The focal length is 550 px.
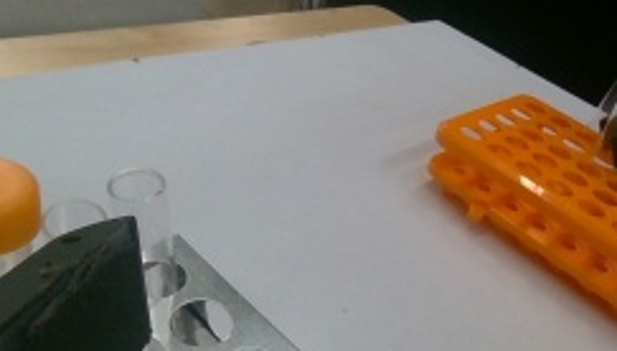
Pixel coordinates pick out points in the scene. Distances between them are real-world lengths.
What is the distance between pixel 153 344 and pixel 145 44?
427 millimetres

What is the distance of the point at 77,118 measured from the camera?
15.01 inches

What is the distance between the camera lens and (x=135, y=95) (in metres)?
0.42

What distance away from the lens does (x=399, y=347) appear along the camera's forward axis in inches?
10.46

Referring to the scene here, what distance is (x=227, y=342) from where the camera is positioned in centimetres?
16.4

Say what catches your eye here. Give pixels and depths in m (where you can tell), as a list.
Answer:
- orange rack [567,194]: 0.327 m
- uncapped clear tube [138,194]

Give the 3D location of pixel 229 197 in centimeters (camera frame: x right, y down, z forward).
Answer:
(-4.7, 1.4, 34.1)

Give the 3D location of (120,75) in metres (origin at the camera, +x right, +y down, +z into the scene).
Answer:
(-0.140, -0.074, 0.438)

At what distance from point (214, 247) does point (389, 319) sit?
10.2 cm

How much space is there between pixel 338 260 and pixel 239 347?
0.504 ft

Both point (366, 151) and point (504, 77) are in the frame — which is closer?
point (366, 151)

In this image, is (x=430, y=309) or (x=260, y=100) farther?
(x=260, y=100)

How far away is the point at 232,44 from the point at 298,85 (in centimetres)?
12.7

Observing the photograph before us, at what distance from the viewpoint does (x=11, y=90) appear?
0.39 metres

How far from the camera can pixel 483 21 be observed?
1354 mm

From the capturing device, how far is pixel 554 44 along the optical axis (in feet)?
3.94

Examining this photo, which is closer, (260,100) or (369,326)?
(369,326)

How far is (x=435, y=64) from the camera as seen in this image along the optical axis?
0.57 meters
